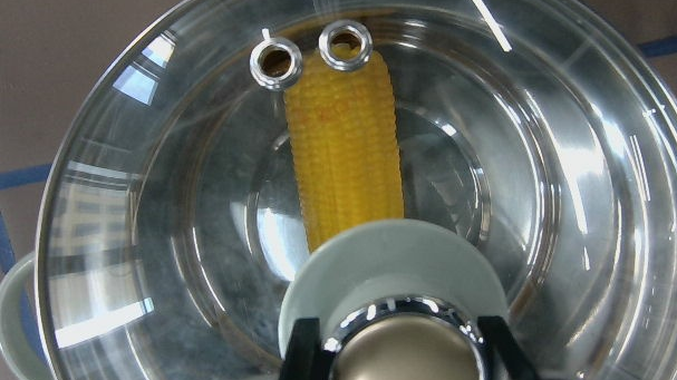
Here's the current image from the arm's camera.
### How far in the gripper's pointing direction does the corn lie beyond the fingertips? [m]
0.076 meters

### How far ahead, along the approach direction, is the lid from the gripper fingers? [m]
0.097 meters

### In the image seen by the wrist camera, must the arm shift upward or downward to aim at the corn?
up

### How should I move — left/right, up/down — so the gripper aims at the lid? [m]
0.080 meters to the right; 0.052 meters up

### sideways offset the corn vs gripper
[m]
0.021 meters to the left

